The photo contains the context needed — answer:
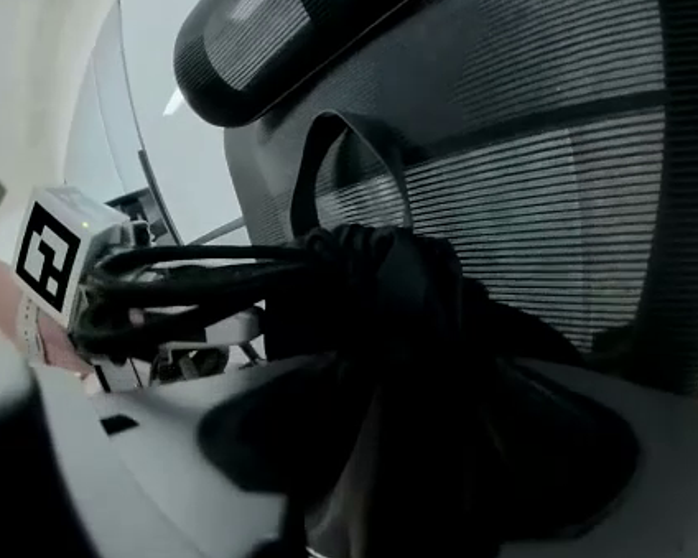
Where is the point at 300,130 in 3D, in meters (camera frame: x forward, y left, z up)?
(0.230, 0.056, 0.147)

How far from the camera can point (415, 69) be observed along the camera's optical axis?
5.11 inches

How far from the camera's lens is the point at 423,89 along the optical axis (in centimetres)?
13.3

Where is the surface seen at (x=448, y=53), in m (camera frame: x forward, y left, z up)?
(0.109, -0.056, 0.143)

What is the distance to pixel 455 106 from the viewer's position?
0.123 m

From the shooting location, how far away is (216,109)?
243 mm

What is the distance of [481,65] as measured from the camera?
100 millimetres

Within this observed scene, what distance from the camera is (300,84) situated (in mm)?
203

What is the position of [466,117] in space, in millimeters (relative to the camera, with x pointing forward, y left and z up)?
(122, -70, 100)

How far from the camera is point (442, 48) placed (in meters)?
0.110

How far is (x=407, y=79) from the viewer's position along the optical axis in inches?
5.41

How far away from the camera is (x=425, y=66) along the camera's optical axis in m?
0.124
